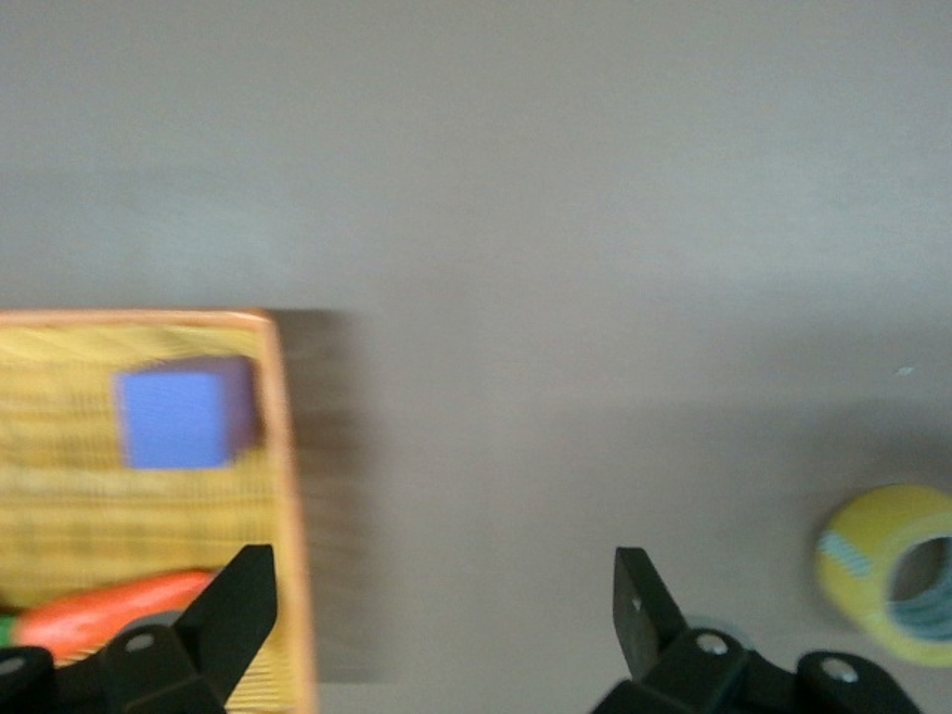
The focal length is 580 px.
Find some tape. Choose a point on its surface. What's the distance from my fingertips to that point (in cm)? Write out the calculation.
Where the fingertips would meet: pixel (444, 581), depth ≈ 16.4 cm
Tape: pixel (867, 539), depth ≈ 37.6 cm
Ahead = object depth − fingertip depth = 37.6 − 16.4 = 21.2 cm
Right of the fingertips ≈ 26.5 cm
Down from the fingertips ≈ 5.4 cm
Total distance = √(ahead² + right² + down²) = √(21.2² + 26.5² + 5.4²) = 34.4 cm
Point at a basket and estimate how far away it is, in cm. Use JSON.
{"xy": [87, 521], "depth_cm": 42.8}
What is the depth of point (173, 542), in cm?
42.6
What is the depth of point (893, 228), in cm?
38.5
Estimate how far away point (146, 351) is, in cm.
38.9
